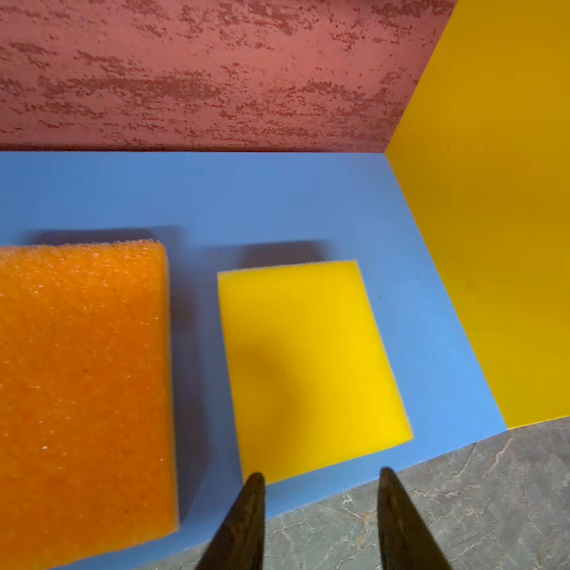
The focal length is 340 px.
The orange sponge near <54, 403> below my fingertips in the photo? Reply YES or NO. NO.
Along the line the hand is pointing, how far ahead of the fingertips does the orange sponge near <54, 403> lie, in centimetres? Approx. 3.3 centimetres.
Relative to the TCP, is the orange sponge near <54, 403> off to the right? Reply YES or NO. NO.
